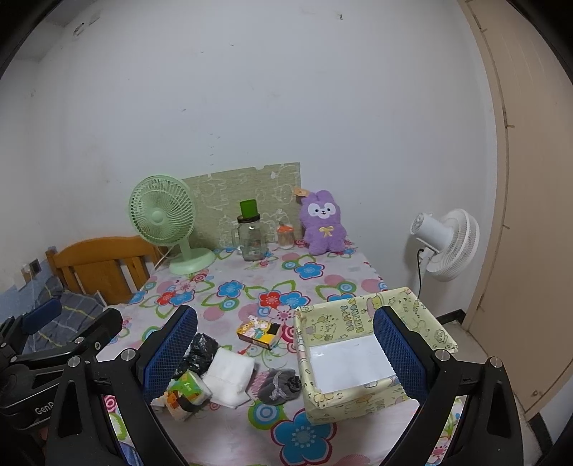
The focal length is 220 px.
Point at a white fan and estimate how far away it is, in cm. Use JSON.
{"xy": [450, 238], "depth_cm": 63.4}
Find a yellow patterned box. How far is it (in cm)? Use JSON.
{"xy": [323, 324], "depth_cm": 32.8}
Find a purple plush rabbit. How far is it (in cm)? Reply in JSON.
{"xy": [325, 233], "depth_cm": 67.3}
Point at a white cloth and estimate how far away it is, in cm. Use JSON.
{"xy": [229, 372], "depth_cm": 28.4}
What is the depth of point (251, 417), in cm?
23.9
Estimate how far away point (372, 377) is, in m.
0.271
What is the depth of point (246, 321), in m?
0.407
